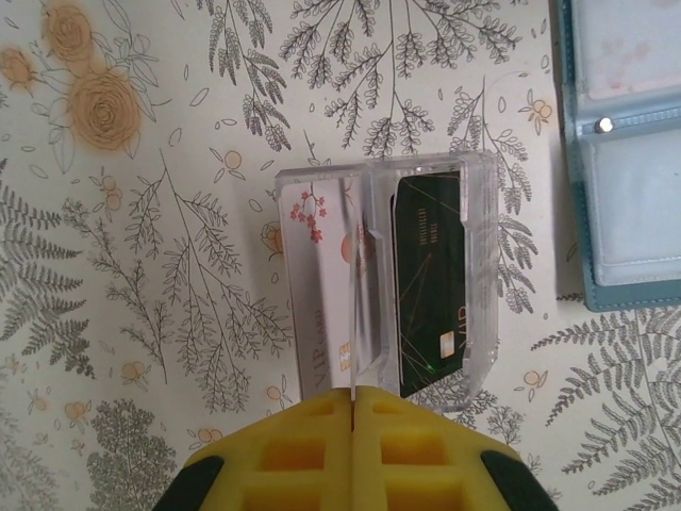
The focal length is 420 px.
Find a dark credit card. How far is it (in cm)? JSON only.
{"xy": [429, 236], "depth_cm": 16.7}
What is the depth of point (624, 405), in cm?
20.3
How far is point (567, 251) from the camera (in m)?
0.192
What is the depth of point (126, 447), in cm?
27.2
